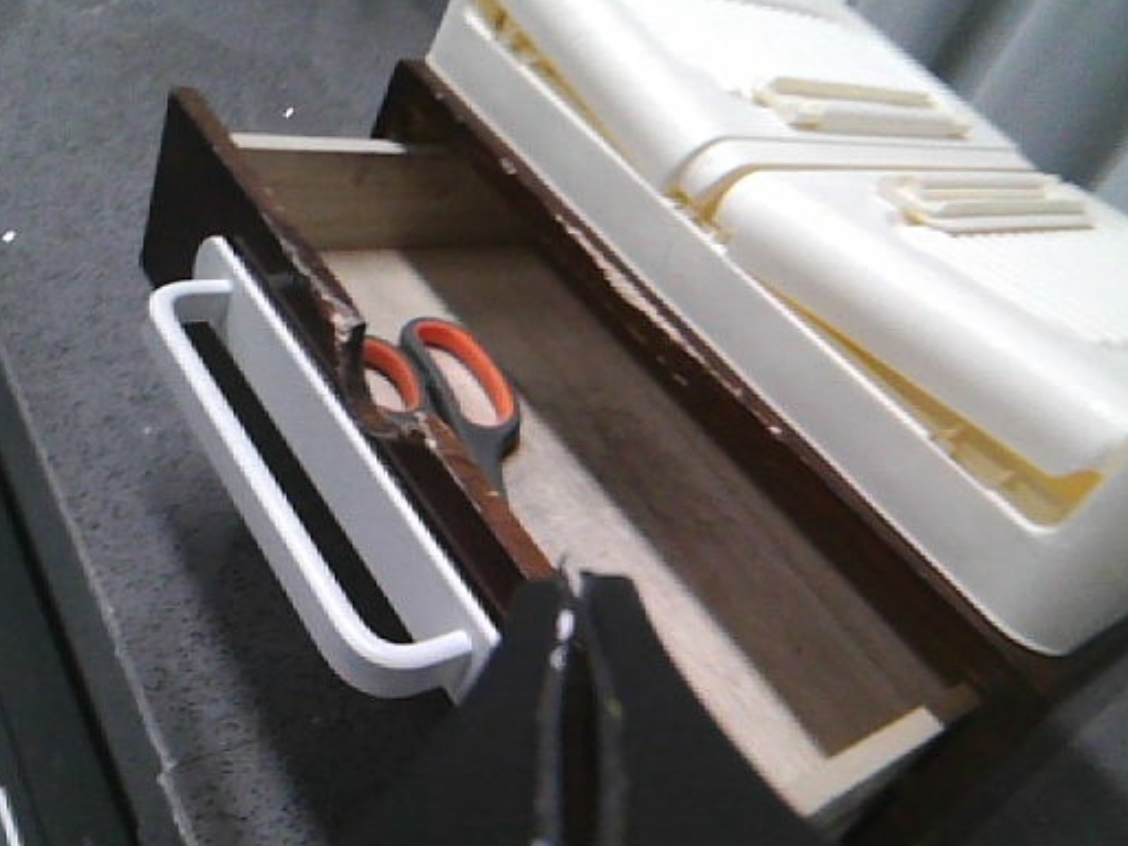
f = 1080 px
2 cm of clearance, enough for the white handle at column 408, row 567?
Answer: nope
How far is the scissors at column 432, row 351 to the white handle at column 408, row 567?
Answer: 16.4 cm
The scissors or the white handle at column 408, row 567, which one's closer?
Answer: the white handle
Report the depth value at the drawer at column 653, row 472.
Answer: 42.8 cm
